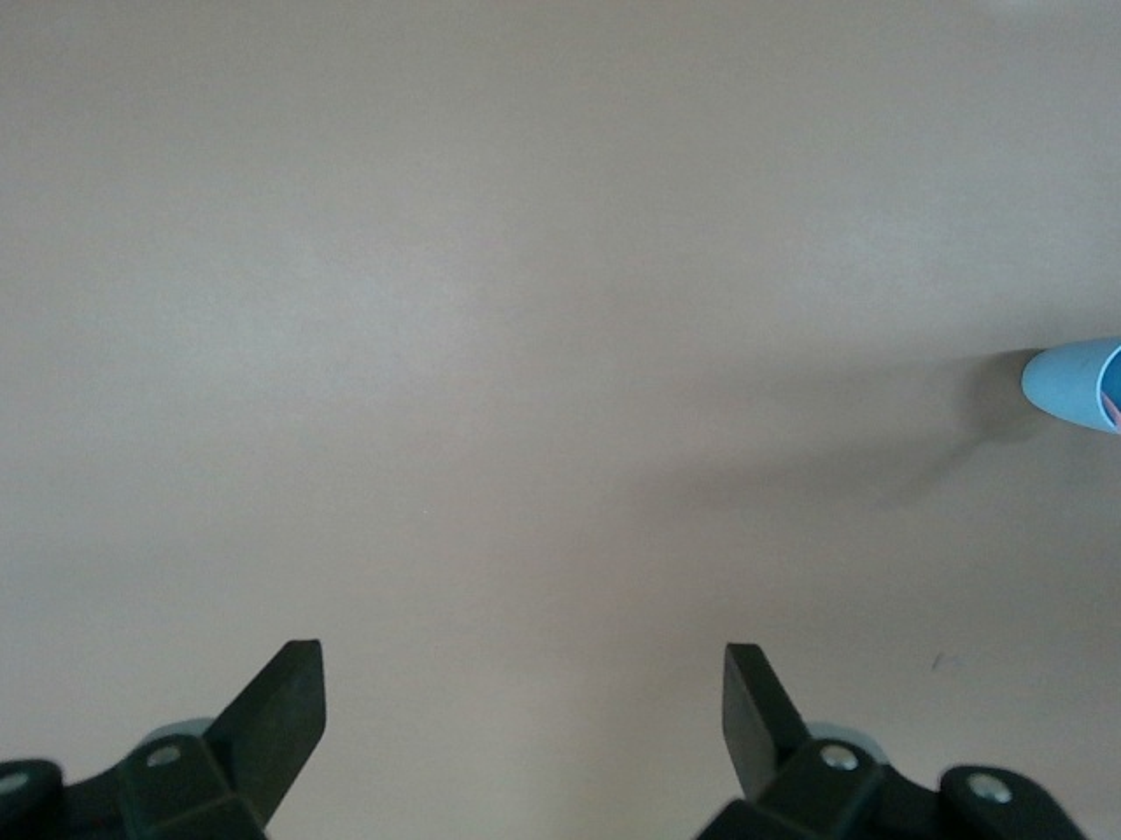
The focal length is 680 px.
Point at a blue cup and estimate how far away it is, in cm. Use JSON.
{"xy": [1072, 380], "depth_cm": 52.7}
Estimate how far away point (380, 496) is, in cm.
61.5
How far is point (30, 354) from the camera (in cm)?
60.0
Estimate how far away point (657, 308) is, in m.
0.594
